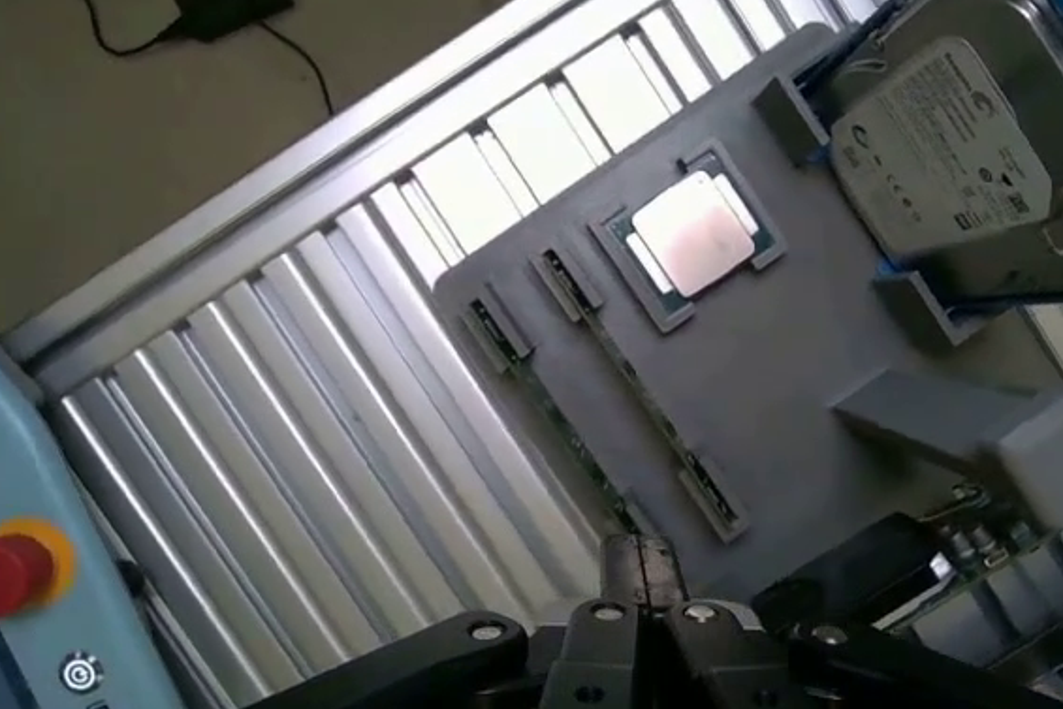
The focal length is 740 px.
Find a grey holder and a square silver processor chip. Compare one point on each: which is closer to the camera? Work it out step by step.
Grey holder: pixel (1048, 446), depth: about 18.5 cm
Square silver processor chip: pixel (697, 230), depth: about 30.6 cm
Compare the depths: 18.5 < 30.6
Answer: grey holder
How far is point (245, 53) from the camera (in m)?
1.16
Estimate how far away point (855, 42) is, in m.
0.25
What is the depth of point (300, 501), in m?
0.33
